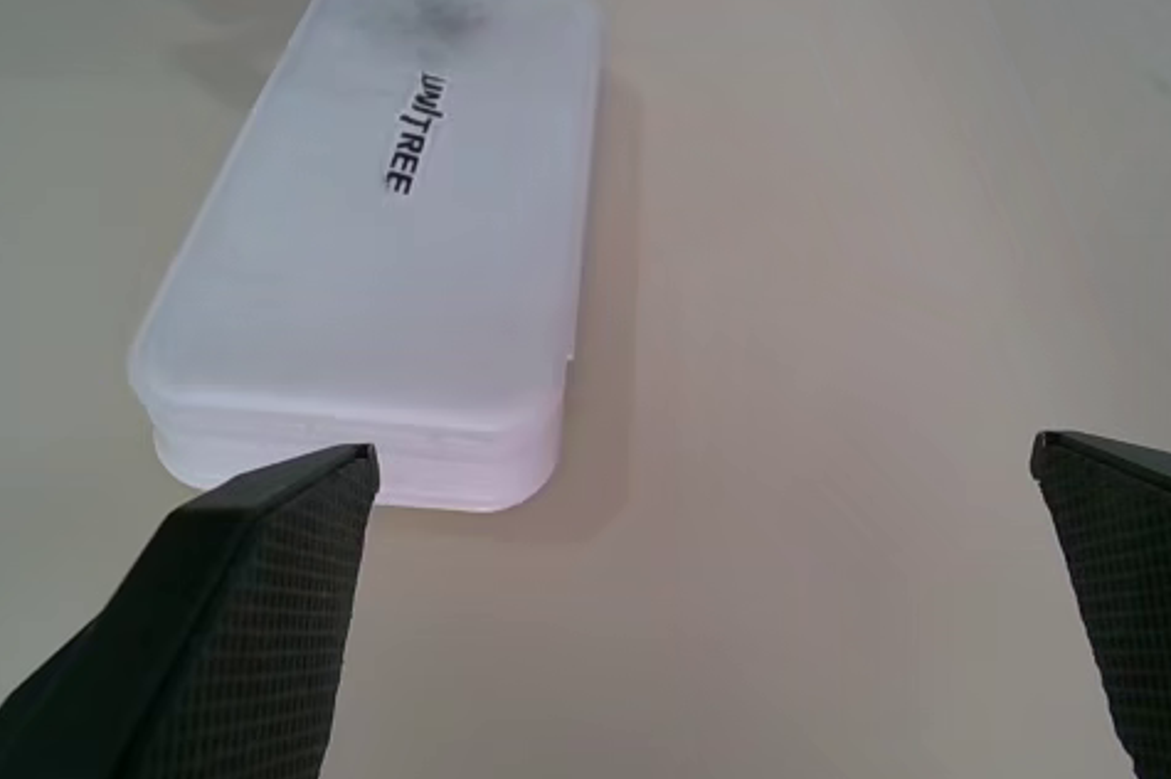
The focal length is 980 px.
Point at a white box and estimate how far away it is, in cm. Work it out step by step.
Location: (440, 218)
Edge pixels: (201, 213), (579, 251)
Apparent size = sqrt((579 - 201)^2 + (251 - 213)^2) = 380 px
Real size: about 7.4 cm
Distance from the camera = focal length * real size / apparent size = 980 * 7.4 / 380 = 19.1 cm
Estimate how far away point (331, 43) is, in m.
0.229
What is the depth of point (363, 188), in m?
0.201
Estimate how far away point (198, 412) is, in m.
0.164
